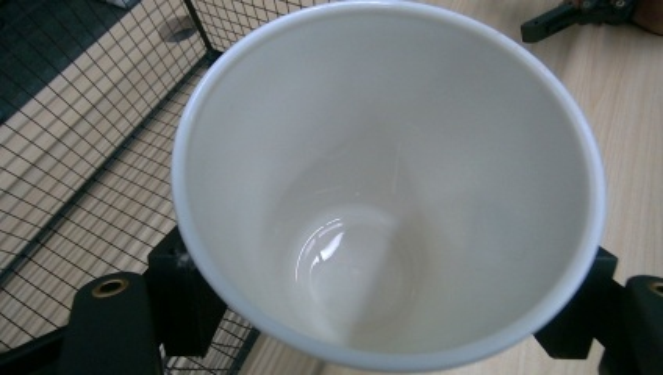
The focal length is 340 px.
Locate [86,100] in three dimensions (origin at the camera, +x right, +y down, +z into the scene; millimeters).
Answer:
(-256, -91, 354)

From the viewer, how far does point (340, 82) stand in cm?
7.4

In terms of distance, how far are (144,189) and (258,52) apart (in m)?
0.281

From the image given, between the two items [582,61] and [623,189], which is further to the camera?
[582,61]

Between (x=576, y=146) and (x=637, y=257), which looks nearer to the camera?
(x=576, y=146)

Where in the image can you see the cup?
(388, 183)

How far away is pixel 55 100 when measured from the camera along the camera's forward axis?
357 mm

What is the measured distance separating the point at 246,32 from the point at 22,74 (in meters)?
1.206

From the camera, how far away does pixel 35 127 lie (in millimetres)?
339

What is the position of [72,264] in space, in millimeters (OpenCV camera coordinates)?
(-205, 62, 268)

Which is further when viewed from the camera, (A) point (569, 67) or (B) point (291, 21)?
(A) point (569, 67)

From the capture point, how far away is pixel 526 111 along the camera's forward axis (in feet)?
0.195

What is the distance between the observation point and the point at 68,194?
11.77 inches

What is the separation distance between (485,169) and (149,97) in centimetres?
36.8

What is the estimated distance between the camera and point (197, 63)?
36.5cm

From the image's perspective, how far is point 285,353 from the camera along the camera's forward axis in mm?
229

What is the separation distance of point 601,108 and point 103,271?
0.451m

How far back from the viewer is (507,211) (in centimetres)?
6.9
